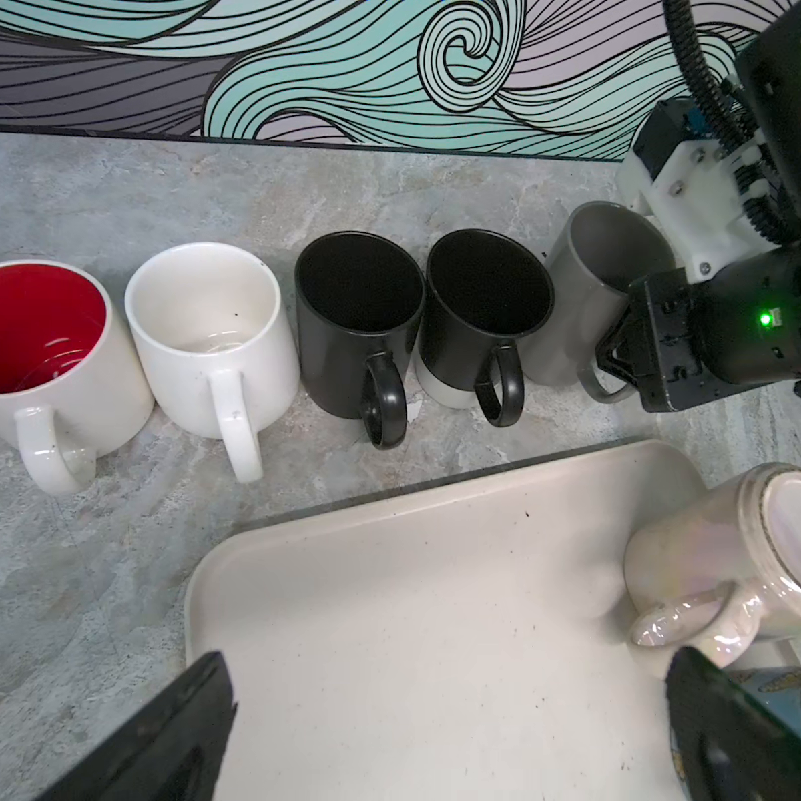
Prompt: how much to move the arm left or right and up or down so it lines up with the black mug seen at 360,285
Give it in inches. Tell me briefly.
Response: Approximately 2.3 in left and 0.8 in up.

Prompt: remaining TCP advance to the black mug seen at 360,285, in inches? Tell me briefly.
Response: Still 10.4 in.

